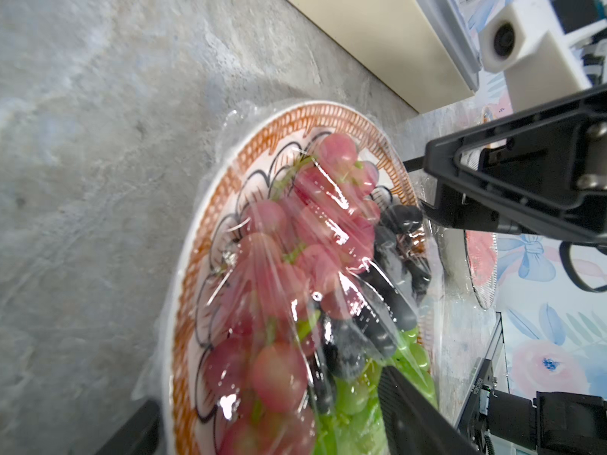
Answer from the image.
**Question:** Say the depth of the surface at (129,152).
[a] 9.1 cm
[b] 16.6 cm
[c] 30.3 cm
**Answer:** a

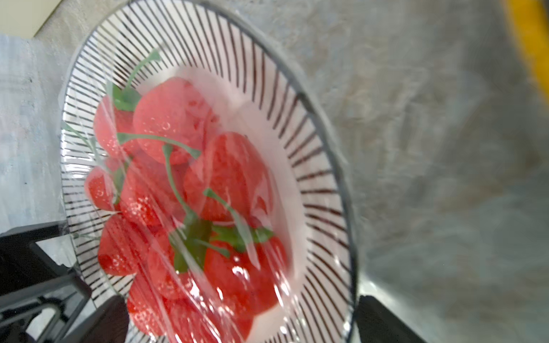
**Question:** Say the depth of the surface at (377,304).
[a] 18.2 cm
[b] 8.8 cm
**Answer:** b

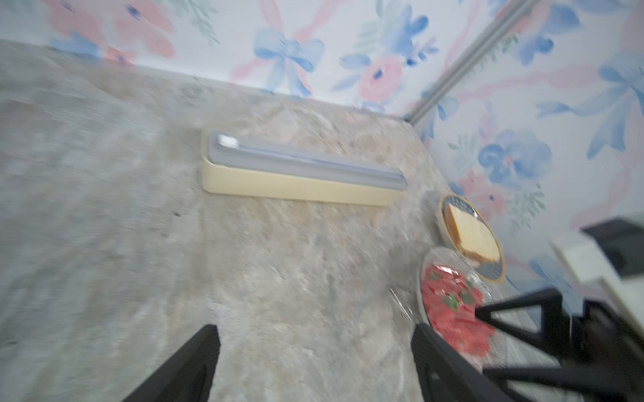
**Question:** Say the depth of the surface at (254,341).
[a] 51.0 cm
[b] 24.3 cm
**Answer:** b

